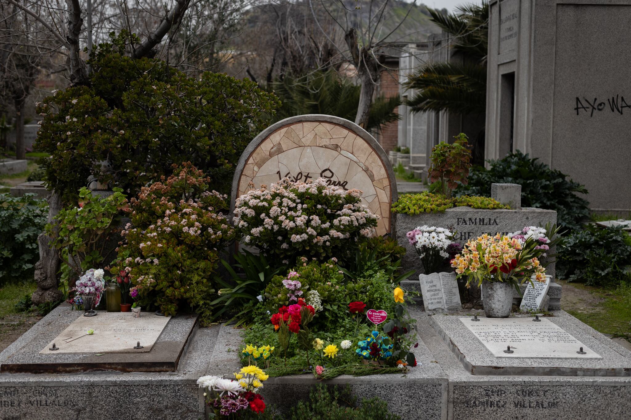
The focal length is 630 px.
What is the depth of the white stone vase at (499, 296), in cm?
515.6
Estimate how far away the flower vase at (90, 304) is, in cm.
527.0
